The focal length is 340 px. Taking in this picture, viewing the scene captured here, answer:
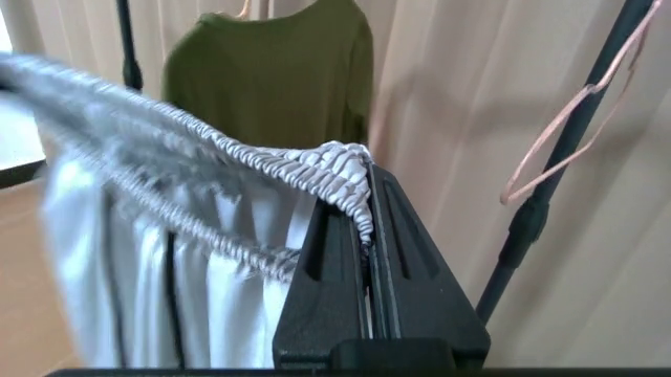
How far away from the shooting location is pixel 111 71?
1.20 m

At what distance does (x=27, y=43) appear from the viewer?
1.28 meters

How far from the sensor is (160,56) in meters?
1.03

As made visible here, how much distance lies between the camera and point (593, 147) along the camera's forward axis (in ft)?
1.95

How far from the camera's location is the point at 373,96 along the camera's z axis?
758 millimetres
